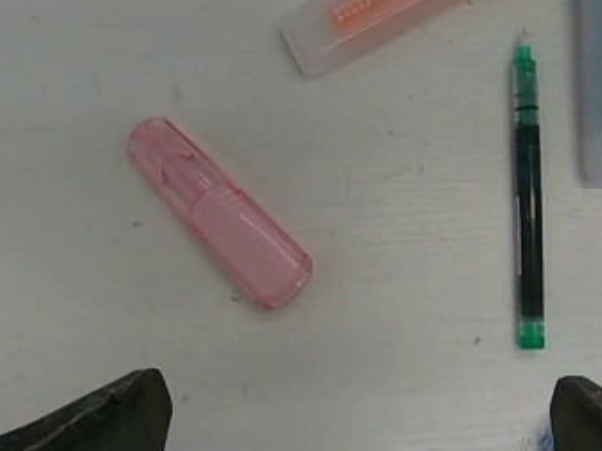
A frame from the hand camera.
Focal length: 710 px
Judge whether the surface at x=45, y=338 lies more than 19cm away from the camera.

yes

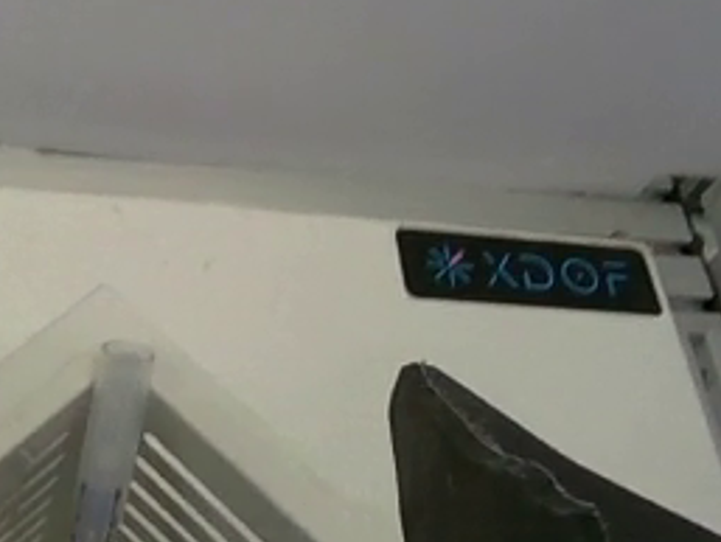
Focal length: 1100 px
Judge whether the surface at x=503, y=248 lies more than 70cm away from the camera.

no

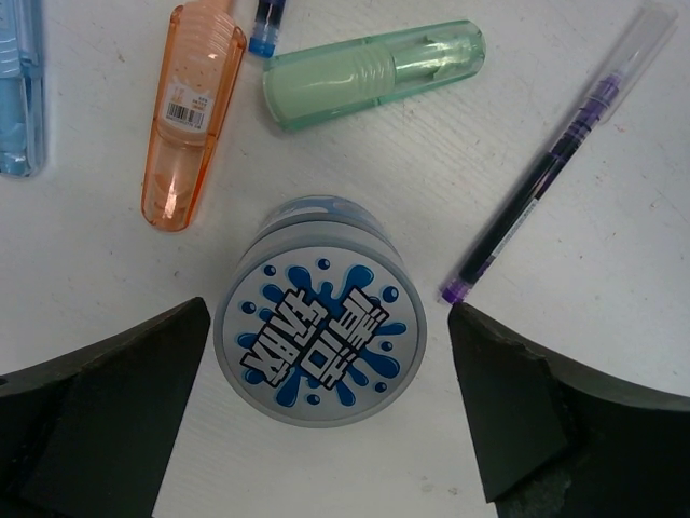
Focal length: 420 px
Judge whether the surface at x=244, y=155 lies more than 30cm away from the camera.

no

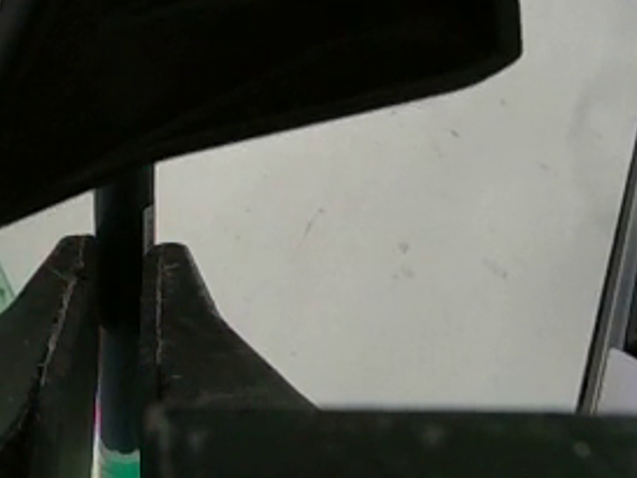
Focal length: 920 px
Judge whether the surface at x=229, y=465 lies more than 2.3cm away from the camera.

yes

